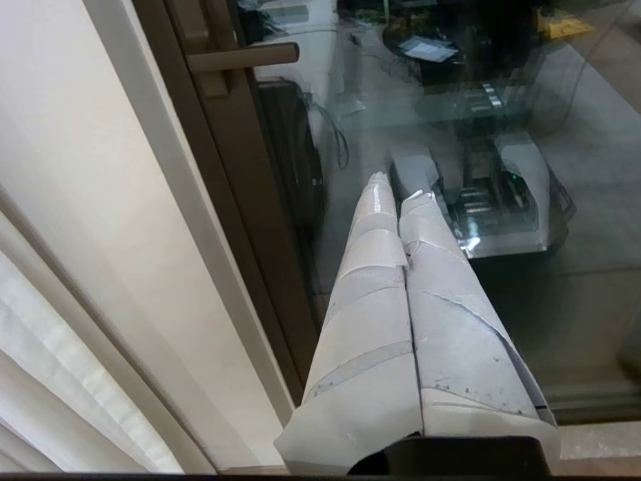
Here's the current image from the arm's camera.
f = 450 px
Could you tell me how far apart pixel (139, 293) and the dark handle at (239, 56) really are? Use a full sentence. Pixel (139, 293) and the dark handle at (239, 56) are 34.6 cm apart.
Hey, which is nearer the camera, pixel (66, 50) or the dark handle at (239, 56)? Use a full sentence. When pixel (66, 50) and the dark handle at (239, 56) are compared by distance to the camera, the closer is pixel (66, 50).
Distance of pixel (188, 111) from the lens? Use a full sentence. The camera sees pixel (188, 111) at a depth of 52.6 cm.
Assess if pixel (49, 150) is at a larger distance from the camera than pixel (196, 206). No.
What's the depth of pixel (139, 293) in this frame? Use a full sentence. The camera is separated from pixel (139, 293) by 62.7 cm.
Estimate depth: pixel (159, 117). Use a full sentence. Looking through the camera, pixel (159, 117) is about 50.2 cm away.
